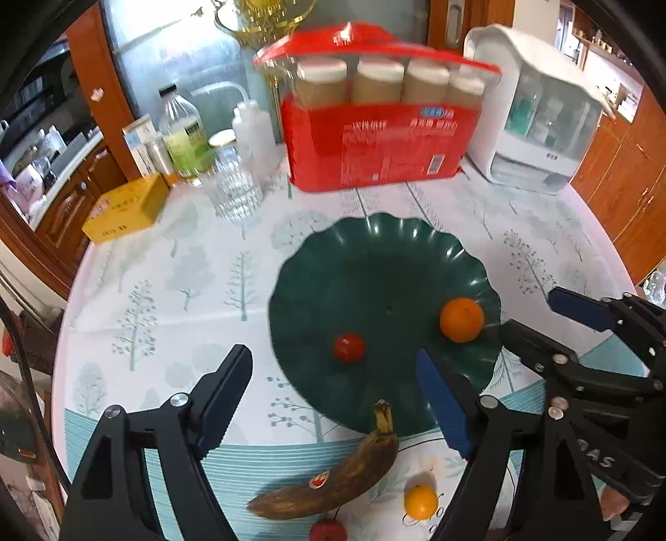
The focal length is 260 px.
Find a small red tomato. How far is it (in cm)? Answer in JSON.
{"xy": [350, 348], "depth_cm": 21.9}
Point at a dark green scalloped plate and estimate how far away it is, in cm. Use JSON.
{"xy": [375, 258], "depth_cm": 29.1}
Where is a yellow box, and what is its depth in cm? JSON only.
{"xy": [125, 208], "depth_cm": 31.8}
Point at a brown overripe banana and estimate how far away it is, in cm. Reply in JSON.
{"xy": [333, 479], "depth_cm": 15.8}
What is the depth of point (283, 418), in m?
0.21
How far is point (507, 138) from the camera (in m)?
0.28
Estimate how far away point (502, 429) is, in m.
0.06
